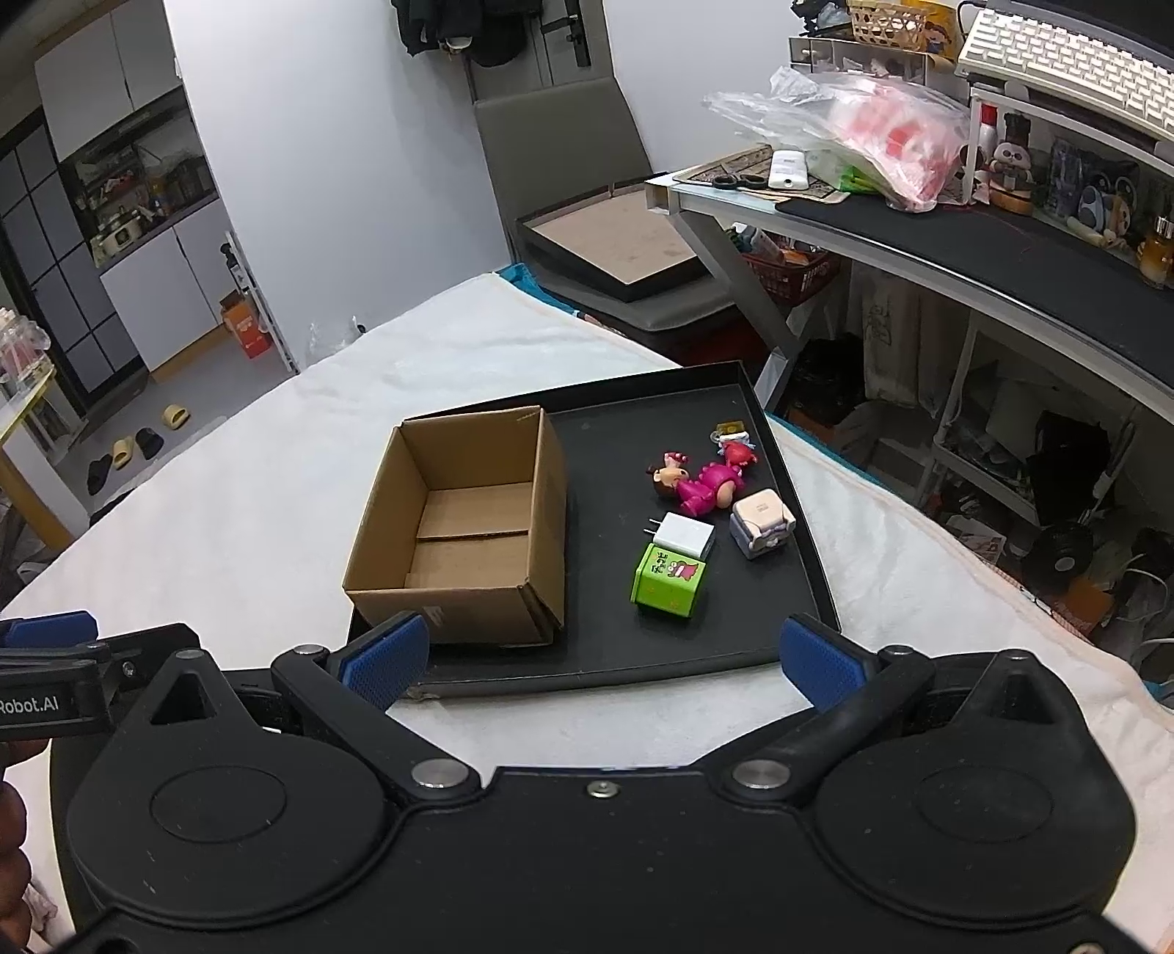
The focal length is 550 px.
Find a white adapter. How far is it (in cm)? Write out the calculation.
Location: (690, 538)
Opposite edges: (658, 527), (711, 545)
Apparent size = √((711 - 658)² + (545 - 527)²) = 56 px
Physical size ≈ 4.8 cm
Depth = focal length · physical size / apparent size = 550 · 4.8 / 56 = 47.1 cm
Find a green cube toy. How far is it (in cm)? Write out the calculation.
Location: (666, 581)
Opposite edges: (636, 571), (698, 589)
Apparent size = √((698 - 636)² + (589 - 571)²) = 65 px
Physical size ≈ 4.8 cm
Depth = focal length · physical size / apparent size = 550 · 4.8 / 65 = 40.6 cm
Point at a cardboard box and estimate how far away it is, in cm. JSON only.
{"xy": [462, 531], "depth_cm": 51.2}
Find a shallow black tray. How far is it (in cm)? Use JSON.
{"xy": [617, 425], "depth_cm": 59.3}
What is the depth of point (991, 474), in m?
0.681
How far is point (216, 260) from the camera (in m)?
2.064
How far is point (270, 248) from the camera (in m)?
1.366
